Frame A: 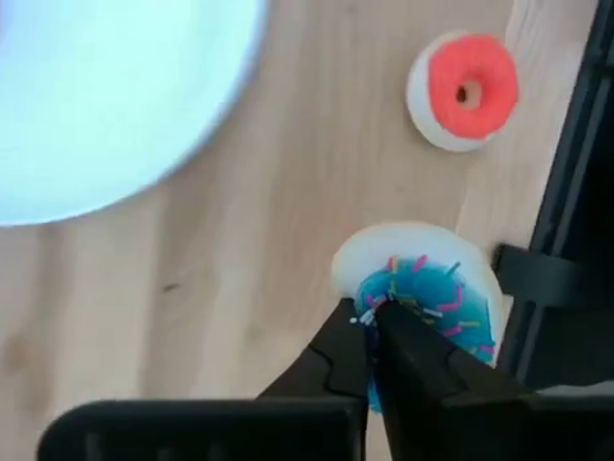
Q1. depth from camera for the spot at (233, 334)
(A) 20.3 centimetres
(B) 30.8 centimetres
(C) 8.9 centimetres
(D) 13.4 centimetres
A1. A

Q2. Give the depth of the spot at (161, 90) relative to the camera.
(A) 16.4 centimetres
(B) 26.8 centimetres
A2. A

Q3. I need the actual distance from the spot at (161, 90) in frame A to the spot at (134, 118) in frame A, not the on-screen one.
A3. 1.5 centimetres

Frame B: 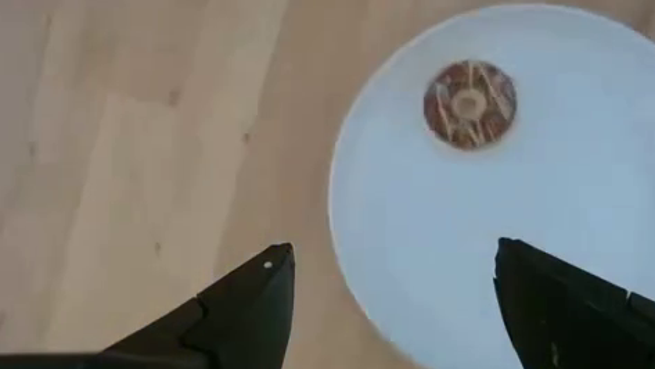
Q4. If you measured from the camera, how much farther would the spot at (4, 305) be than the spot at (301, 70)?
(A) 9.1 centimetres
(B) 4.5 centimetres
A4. B

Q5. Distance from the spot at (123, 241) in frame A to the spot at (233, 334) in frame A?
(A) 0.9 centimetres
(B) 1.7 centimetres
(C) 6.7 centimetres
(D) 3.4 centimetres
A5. C

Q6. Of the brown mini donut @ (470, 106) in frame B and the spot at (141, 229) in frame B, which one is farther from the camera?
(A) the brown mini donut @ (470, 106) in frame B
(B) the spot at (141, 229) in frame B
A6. B

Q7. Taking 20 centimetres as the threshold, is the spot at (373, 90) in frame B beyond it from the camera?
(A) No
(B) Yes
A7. B

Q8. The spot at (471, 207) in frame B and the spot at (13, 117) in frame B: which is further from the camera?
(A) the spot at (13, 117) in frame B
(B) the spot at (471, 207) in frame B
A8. A

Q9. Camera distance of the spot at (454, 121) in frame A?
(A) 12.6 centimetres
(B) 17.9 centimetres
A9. B

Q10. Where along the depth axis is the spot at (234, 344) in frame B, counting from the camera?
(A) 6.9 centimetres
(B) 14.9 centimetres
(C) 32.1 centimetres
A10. A

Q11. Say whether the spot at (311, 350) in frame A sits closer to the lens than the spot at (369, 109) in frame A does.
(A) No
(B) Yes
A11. B

